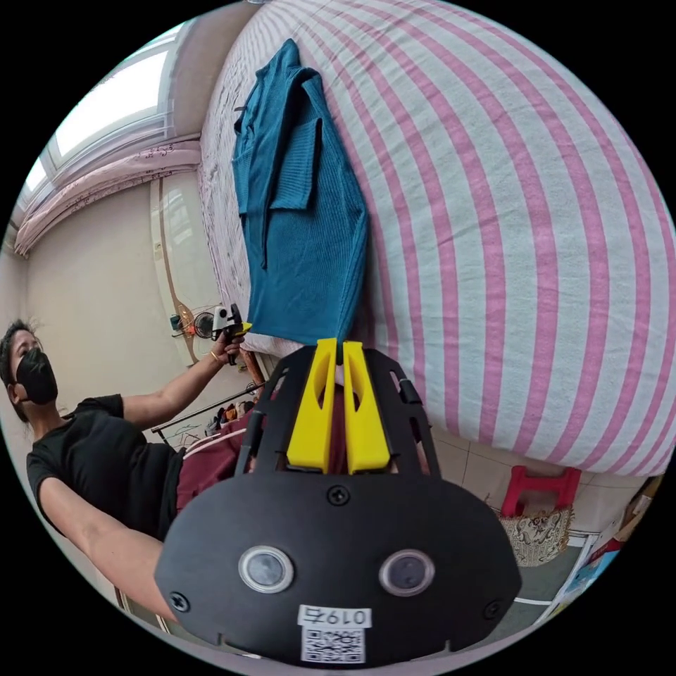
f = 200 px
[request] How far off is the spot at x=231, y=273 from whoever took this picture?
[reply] 109.5 cm from the camera.
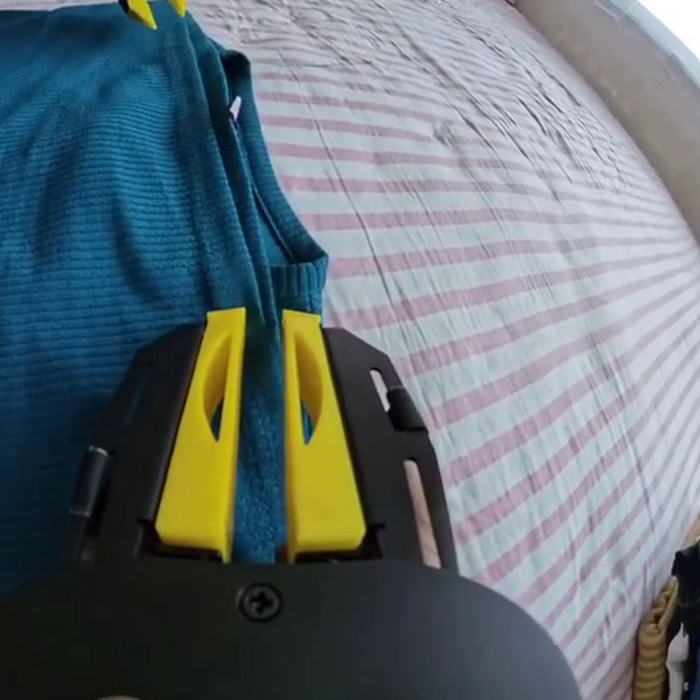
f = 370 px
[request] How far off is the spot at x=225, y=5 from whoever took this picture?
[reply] 36.6 cm from the camera.
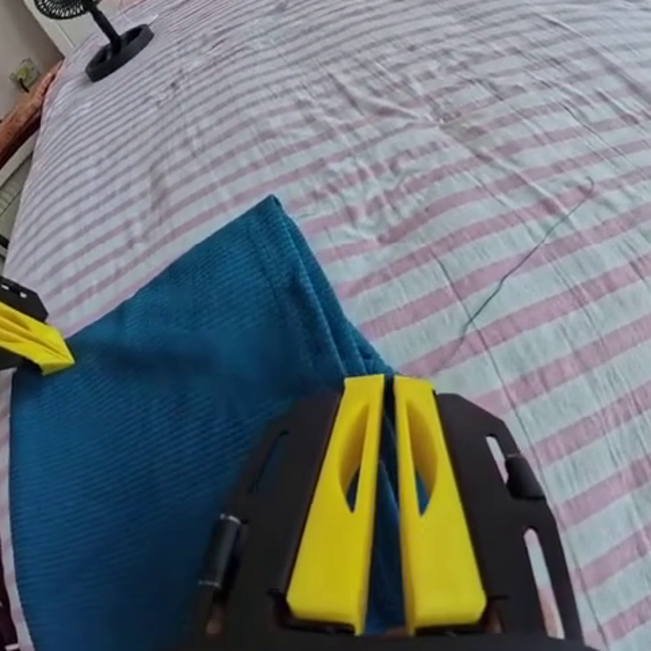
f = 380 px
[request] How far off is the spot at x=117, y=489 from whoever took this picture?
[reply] 26.0 cm from the camera.
